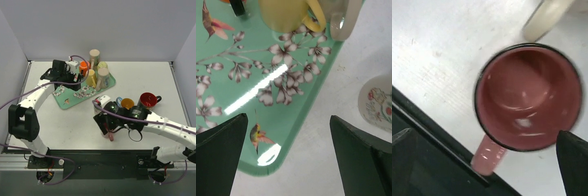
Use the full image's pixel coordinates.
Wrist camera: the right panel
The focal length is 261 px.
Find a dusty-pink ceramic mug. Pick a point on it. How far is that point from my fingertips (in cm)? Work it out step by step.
Where the fingertips would meet: at (486, 134), depth ≈ 14.9 cm
Dusty-pink ceramic mug: at (528, 98), depth ≈ 30.0 cm
Ahead = object depth - fingertip depth = 30.0 - 14.9 = 15.1 cm
Right of the fingertips ≈ 4.5 cm
Down from the fingertips ≈ -2.3 cm
Distance = sqrt(ahead^2 + right^2 + down^2) = sqrt(15.1^2 + 4.5^2 + (-2.3)^2) = 15.9 cm
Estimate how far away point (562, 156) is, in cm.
13.6
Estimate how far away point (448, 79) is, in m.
0.321
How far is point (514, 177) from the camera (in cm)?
34.5
